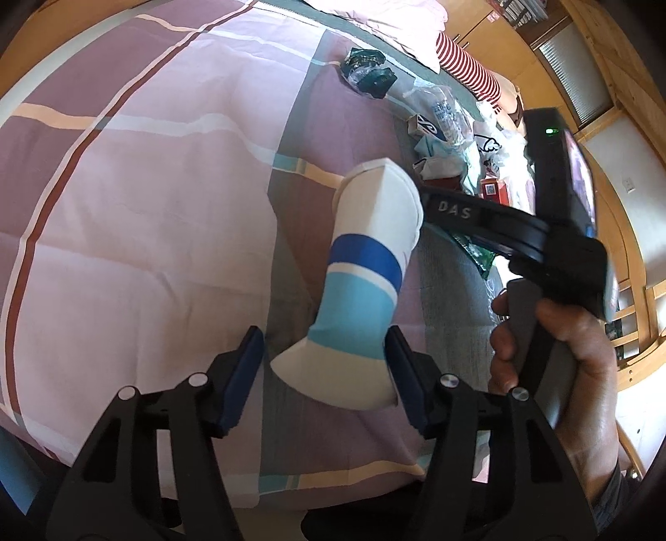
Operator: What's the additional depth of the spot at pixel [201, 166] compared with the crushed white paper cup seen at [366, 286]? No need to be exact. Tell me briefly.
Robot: 4 cm more distance.
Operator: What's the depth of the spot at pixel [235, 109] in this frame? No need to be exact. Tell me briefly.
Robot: Maybe 16 cm.
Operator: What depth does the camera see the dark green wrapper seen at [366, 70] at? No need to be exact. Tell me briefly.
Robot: Close to 22 cm.
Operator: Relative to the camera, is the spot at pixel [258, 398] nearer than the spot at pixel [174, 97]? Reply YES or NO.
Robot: YES
